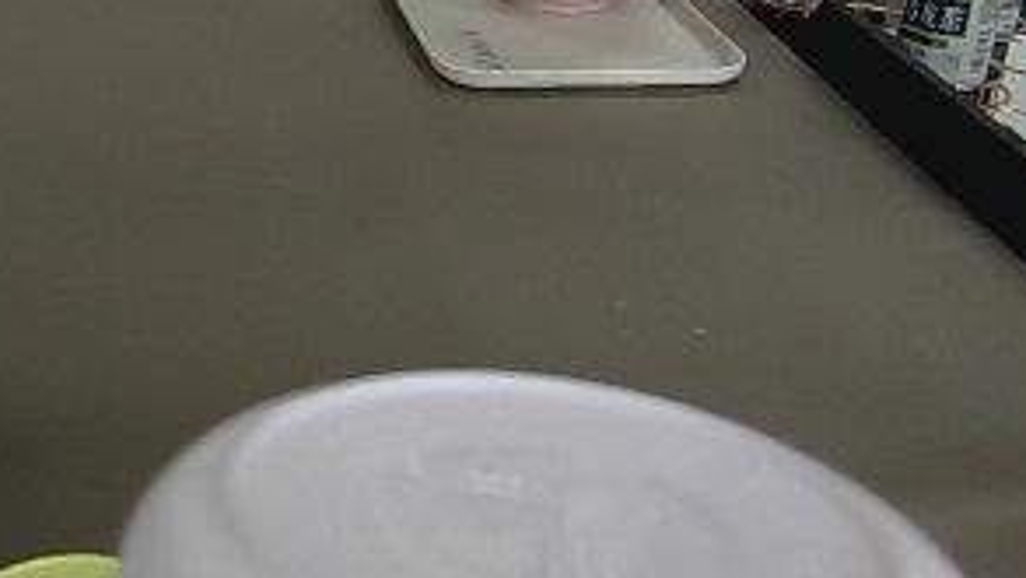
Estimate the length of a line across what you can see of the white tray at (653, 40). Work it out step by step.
Physical span ≈ 25.9 cm
Opposite edges: (396, 4), (745, 60)
Span in the image = √((745 − 396)² + (60 − 4)²) = 353 px
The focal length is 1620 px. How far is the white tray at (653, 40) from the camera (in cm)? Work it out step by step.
Depth = focal length × physical span / span in the image = 1620 × 25.9 / 353 = 118.9 cm
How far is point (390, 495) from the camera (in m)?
0.100
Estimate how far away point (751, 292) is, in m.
0.828
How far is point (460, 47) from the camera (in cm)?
114.3
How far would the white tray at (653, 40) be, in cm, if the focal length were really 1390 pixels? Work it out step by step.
Depth = focal length × physical span / span in the image = 1390 × 25.9 / 353 = 102.0 cm
